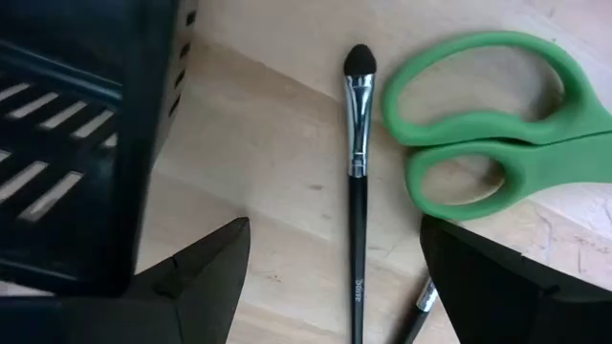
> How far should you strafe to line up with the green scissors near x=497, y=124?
right: 0.041 m
